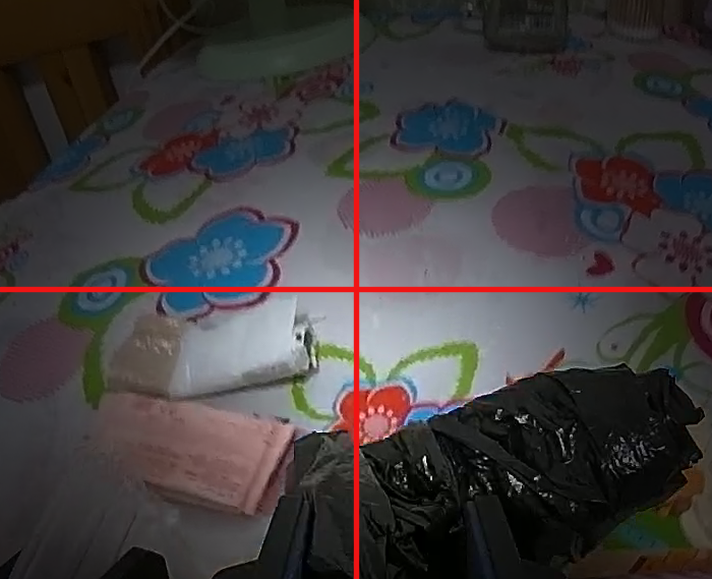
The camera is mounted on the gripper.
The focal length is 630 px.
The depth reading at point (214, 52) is fifty-five centimetres.
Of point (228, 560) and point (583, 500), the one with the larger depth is point (228, 560).
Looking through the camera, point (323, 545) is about eleven centimetres away.
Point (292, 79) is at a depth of fifty-one centimetres.
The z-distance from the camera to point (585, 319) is twenty-six centimetres.
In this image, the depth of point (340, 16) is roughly fifty-seven centimetres.
